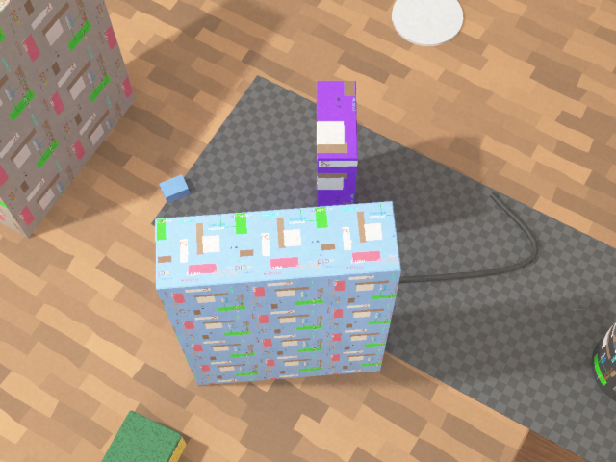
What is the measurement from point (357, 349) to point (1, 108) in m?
0.40

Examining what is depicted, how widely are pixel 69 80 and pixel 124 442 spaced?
1.182 ft

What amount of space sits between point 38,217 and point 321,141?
35.0 cm

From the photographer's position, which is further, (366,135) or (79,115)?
(366,135)

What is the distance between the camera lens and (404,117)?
3.517 ft

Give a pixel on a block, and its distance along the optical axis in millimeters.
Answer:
[174, 189], 1019 millimeters

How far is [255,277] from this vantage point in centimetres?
70.2

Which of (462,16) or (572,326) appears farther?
(462,16)

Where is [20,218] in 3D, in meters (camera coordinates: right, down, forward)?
(-0.301, -0.013, 0.978)

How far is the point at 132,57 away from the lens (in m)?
1.11

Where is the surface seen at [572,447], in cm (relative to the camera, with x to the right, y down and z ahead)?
(25.8, 21.1, 91.1)

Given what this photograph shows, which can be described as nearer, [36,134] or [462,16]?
[36,134]

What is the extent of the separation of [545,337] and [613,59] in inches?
14.29

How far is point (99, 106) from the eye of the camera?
1.02 m

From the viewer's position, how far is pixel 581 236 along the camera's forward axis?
1.01 m

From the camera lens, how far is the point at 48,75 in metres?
0.90

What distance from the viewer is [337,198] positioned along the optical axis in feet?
3.00

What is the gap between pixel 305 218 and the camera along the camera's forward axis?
28.45 inches
